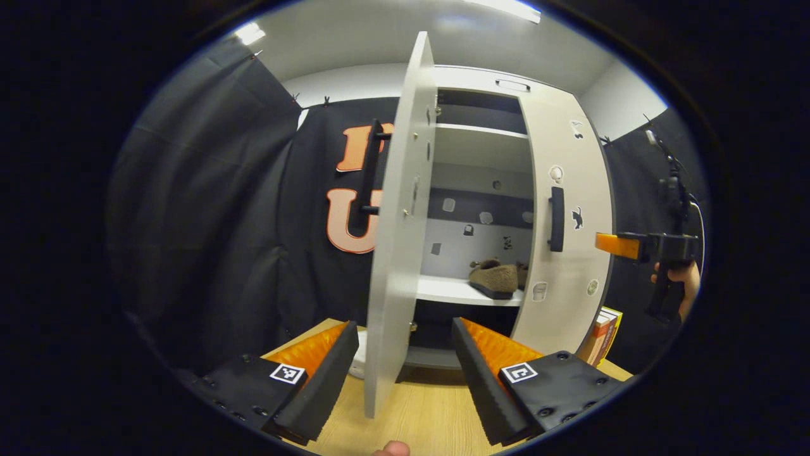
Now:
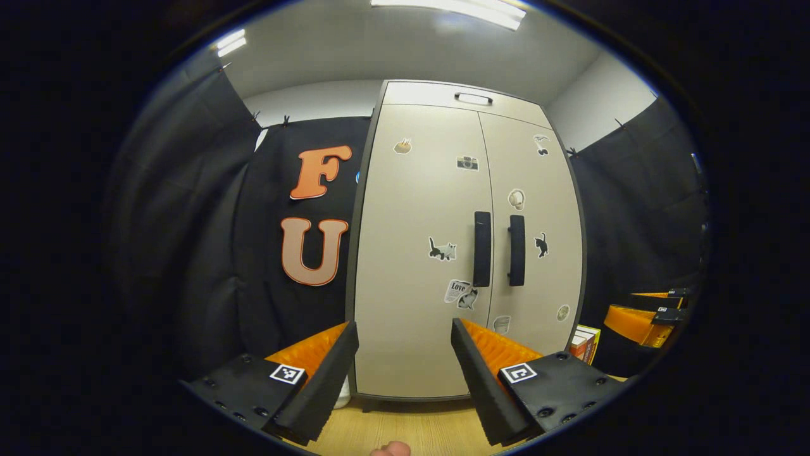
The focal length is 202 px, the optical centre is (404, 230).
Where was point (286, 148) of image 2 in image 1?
[329, 125]
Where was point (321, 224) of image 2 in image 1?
[367, 194]
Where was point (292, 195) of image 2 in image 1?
[339, 168]
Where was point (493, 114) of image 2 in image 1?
[532, 100]
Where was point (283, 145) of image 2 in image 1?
[326, 123]
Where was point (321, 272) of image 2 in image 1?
[365, 239]
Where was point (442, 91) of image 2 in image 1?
[483, 77]
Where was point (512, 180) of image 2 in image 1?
[551, 158]
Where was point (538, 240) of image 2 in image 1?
[574, 213]
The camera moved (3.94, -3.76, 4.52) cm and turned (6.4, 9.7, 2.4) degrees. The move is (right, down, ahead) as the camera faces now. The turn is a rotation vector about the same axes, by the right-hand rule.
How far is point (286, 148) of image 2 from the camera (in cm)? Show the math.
In image 1: (329, 125)
Lens distortion: too large to triangulate
Depth by eye ≈ 89.2 cm
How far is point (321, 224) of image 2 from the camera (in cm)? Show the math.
In image 1: (367, 194)
Lens distortion: small
With the camera's turn undone = (367, 194) rotated by (-6.4, -9.7, -2.4) degrees = (330, 218)
Shift in x = 330 - 321 = 9 px, too small to triangulate
Depth by eye ≈ 83.2 cm
